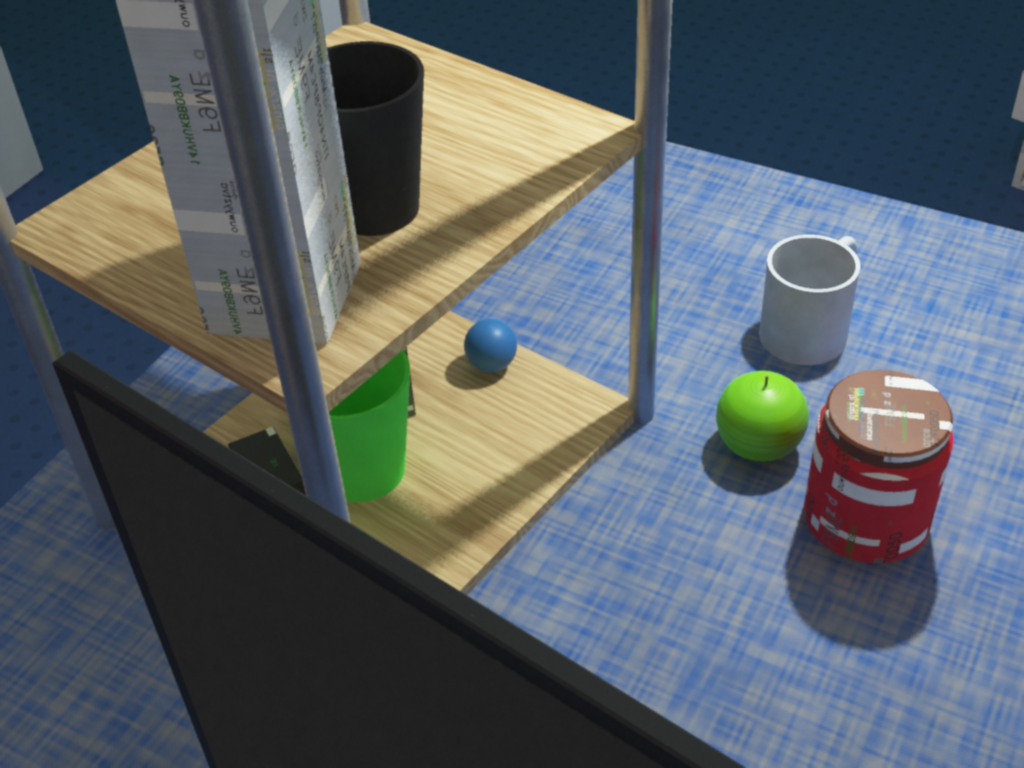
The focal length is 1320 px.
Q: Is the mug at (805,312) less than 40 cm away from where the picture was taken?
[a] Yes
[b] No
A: b
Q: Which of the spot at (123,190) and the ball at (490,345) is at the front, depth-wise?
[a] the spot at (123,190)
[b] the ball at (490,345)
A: a
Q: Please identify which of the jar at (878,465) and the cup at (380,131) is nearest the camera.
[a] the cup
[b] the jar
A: a
